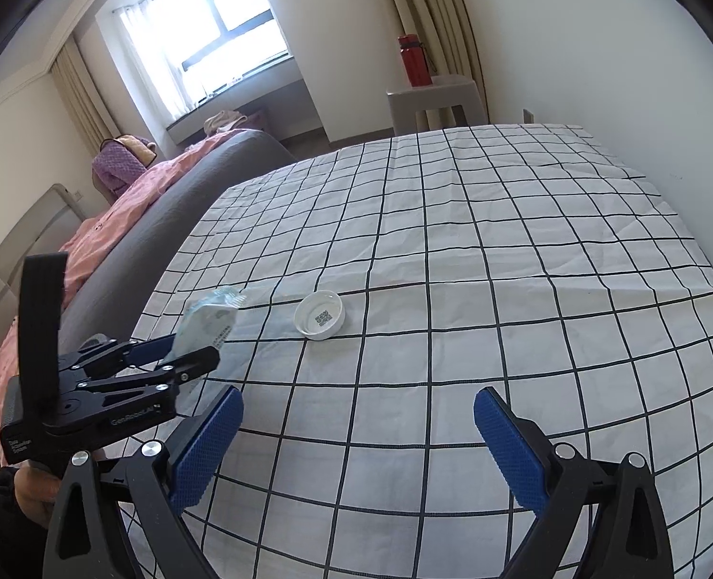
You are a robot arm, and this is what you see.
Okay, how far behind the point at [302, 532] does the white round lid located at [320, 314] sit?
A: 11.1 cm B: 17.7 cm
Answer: A
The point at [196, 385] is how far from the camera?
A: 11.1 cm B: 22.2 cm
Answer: B
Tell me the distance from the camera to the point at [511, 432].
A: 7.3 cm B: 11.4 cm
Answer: A
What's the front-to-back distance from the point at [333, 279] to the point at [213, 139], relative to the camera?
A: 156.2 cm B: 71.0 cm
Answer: B
